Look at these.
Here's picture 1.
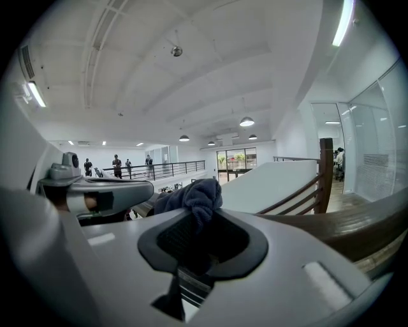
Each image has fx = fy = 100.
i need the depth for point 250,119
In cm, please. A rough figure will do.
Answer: 296
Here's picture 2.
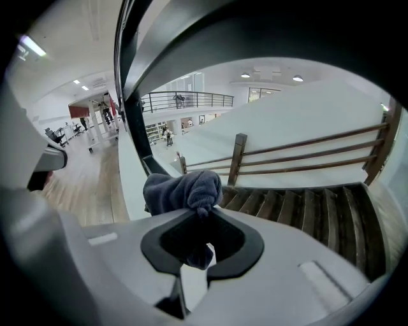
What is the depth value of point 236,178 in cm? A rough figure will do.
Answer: 194
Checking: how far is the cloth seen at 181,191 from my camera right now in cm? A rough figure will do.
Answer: 11
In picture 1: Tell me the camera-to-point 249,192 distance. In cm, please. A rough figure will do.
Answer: 144
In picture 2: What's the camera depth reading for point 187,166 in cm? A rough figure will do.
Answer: 337
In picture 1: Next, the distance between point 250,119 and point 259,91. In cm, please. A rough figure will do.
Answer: 128
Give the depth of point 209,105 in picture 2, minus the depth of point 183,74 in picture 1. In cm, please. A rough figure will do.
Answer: 359
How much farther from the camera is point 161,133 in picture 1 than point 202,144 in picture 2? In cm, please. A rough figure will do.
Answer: 276
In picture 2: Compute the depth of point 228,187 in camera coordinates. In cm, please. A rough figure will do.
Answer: 203
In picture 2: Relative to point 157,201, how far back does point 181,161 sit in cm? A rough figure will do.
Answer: 331
